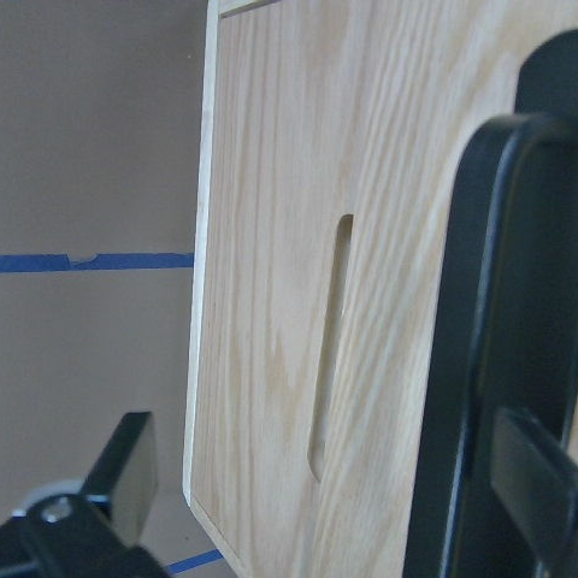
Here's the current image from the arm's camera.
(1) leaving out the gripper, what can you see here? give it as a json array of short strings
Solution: ["pale wooden panel with a long slot", "black object with rounded corners", "blue tape", "brown surface"]
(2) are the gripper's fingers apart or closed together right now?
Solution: the fingers are apart.
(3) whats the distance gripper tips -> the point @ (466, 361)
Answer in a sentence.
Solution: The separation between the fingertips and the point @ (466, 361) measures 4.6 centimeters.
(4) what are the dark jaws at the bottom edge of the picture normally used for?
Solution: gripping and picking things up
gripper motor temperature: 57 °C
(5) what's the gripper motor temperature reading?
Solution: 57 °c
